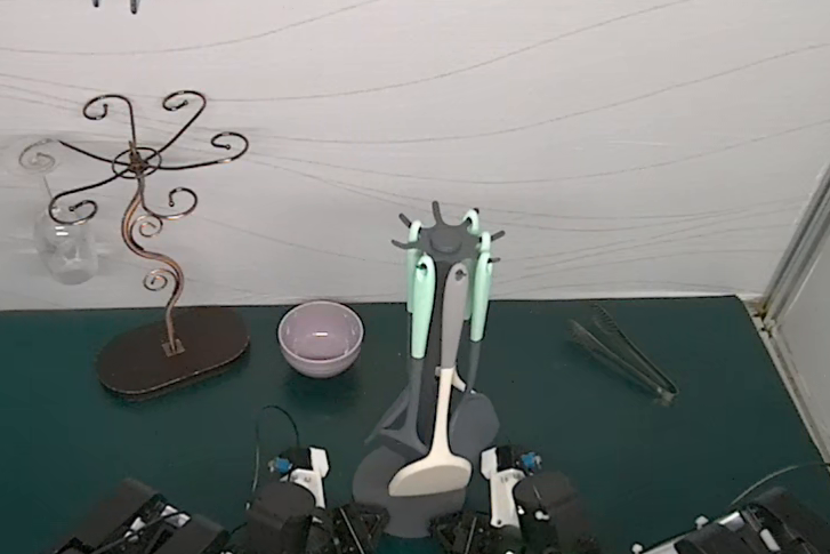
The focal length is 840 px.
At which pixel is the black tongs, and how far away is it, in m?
(596, 331), 1.221 m
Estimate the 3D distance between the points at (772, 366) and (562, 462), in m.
0.481
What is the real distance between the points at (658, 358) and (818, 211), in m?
0.281
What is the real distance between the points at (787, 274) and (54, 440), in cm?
104.0
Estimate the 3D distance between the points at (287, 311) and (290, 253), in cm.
13.8
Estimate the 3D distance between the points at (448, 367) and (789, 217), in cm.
67.4
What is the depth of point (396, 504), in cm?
101.6
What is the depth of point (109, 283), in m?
1.065
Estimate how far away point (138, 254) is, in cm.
104.5
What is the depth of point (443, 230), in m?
0.744
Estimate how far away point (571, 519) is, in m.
0.788
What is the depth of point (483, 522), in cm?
89.0
